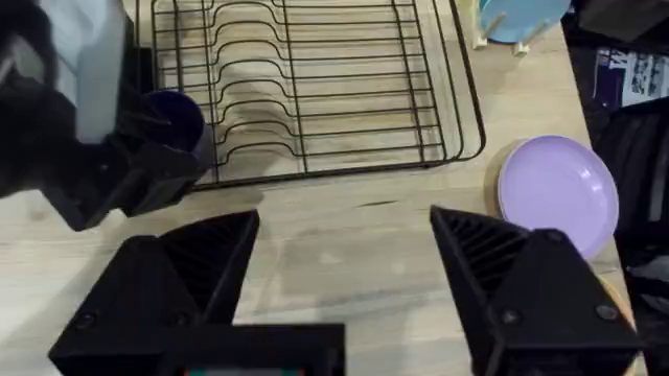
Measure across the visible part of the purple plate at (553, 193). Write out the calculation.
True span ≈ 17.6 cm
Edges: (504, 163), (617, 218)
Apparent span = √((617 − 504)² + (218 − 163)²) = 126 px
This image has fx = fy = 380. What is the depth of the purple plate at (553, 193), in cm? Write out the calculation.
Distance = focal length × true span / apparent span = 380 × 17.6 / 126 = 53.1 cm
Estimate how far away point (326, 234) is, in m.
0.49
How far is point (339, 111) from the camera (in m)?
0.53
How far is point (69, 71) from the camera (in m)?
0.17
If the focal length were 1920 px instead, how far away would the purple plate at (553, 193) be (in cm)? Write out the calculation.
Distance = focal length × true span / apparent span = 1920 × 17.6 / 126 = 268.2 cm
